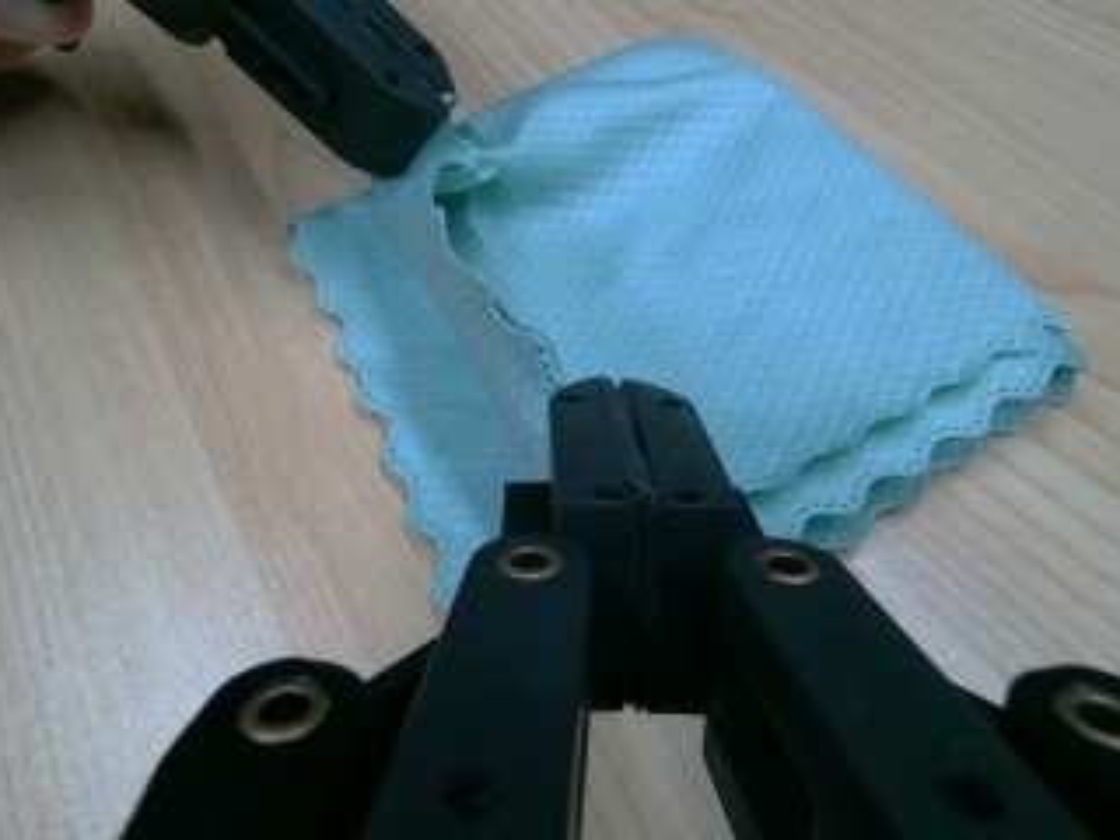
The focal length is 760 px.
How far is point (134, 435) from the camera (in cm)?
14.7
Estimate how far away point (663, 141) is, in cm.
16.8
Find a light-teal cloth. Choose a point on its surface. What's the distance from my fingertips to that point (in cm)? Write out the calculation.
Where the fingertips would meet: at (611, 464), depth ≈ 11.2 cm
Light-teal cloth: at (642, 229), depth ≈ 16.1 cm
Ahead = object depth − fingertip depth = 16.1 − 11.2 = 4.9 cm
Right of the fingertips ≈ 1.0 cm
Down from the fingertips ≈ -4.7 cm
Distance = √(ahead² + right² + down²) = √(4.9² + 1.0² + (-4.7)²) = 6.9 cm
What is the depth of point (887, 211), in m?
0.16
